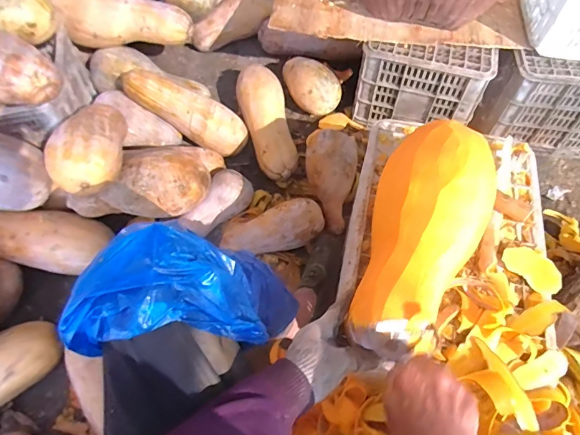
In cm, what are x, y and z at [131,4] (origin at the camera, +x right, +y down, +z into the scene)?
(-41.4, -55.8, 107.0)

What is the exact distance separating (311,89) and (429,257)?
72.8cm

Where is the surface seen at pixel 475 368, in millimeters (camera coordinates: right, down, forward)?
(272, 220, 561)

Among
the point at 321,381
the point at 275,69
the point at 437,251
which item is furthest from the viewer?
the point at 275,69

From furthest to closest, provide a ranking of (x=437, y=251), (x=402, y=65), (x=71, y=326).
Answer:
1. (x=402, y=65)
2. (x=437, y=251)
3. (x=71, y=326)

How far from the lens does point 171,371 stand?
42.6 centimetres

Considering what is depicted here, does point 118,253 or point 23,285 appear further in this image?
point 23,285

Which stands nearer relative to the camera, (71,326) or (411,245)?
(71,326)

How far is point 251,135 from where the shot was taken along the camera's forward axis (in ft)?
3.60

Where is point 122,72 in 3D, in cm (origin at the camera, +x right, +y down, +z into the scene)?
(-45.0, -39.2, 110.5)

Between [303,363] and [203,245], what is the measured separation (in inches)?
7.71

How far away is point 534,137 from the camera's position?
1085 millimetres

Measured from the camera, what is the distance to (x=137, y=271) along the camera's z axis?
1.462 ft

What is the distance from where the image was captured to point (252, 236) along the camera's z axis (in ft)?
3.04

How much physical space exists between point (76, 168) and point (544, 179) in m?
1.16

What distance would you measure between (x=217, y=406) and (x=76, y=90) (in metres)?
0.93

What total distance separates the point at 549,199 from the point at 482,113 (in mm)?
311

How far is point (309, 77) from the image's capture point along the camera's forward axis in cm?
111.5

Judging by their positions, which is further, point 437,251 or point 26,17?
point 26,17

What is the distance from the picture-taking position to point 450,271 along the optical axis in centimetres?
54.9

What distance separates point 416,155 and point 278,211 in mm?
429

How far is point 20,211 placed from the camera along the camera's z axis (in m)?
0.88

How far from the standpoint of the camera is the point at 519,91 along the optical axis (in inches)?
38.11
